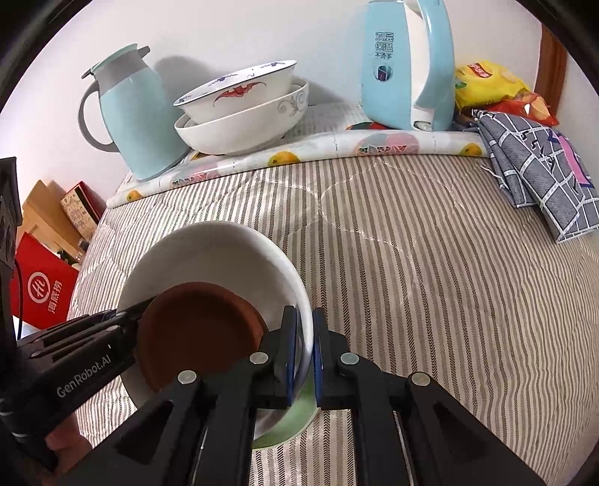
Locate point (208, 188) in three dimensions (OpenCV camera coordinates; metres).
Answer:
(-0.124, -0.086, 0.272)

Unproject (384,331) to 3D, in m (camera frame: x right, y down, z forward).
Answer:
(0.059, 0.057, 0.155)

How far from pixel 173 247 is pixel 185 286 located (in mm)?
30

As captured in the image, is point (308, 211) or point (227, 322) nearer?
point (227, 322)

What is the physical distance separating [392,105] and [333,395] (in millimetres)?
321

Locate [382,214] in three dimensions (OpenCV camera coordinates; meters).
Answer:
(0.075, -0.038, 0.209)

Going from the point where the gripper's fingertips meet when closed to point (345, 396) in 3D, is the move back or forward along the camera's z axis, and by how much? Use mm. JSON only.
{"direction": "back", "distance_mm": 64}

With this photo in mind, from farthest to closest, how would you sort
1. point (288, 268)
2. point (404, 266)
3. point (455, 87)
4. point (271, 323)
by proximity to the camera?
point (455, 87)
point (404, 266)
point (271, 323)
point (288, 268)

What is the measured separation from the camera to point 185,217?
25.3cm

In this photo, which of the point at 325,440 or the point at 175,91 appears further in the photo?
the point at 175,91

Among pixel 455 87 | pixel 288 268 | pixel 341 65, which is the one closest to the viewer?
pixel 288 268

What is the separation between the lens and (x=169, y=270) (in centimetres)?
13.2

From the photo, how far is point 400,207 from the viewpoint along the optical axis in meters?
0.210

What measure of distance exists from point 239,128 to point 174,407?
0.841 feet

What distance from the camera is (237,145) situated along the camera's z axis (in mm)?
247

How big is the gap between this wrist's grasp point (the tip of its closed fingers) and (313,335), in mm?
37

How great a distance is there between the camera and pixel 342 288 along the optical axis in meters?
0.178

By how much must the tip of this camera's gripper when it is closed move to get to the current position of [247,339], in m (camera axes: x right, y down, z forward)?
(-0.030, 0.007, -0.019)

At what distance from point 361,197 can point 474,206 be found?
5.16 inches

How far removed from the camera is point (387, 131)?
0.780 feet

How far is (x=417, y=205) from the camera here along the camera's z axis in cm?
20.8

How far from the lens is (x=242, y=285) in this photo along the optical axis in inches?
5.48

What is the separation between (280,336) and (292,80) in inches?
12.52

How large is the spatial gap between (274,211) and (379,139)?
0.149 meters

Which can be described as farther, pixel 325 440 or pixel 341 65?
pixel 341 65

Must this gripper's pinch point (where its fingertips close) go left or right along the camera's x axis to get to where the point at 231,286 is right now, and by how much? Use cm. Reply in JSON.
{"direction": "left", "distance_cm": 4.8}

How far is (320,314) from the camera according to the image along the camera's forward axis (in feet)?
0.343
